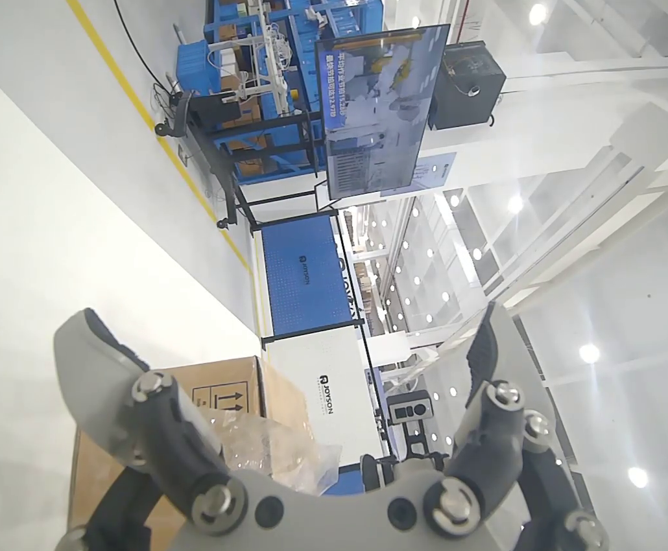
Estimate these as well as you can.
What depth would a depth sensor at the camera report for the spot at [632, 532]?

~3.25 m

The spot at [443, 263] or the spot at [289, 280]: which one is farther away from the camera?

the spot at [443, 263]

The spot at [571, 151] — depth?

~3.64 m

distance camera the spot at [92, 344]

~0.08 m

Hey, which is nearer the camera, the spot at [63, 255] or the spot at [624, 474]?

the spot at [63, 255]

